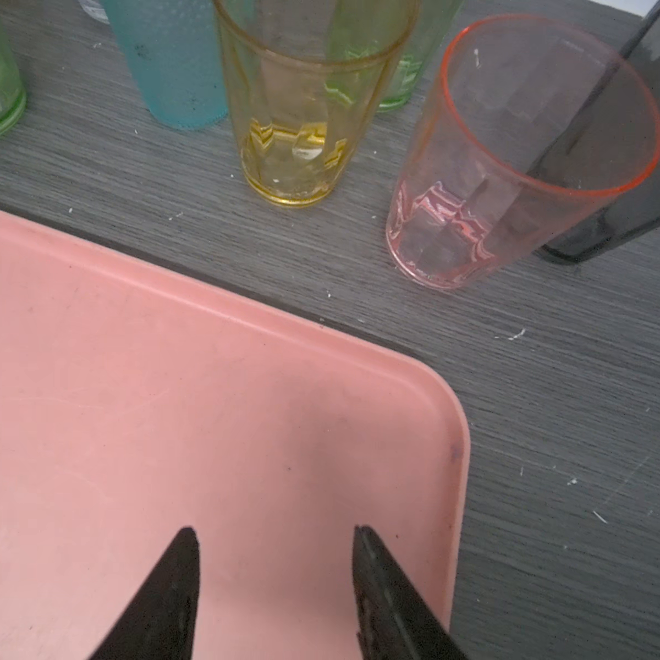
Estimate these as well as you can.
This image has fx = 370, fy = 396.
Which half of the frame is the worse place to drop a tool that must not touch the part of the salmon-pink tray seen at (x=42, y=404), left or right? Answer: Left.
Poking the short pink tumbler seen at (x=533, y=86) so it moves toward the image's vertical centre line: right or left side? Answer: Right.
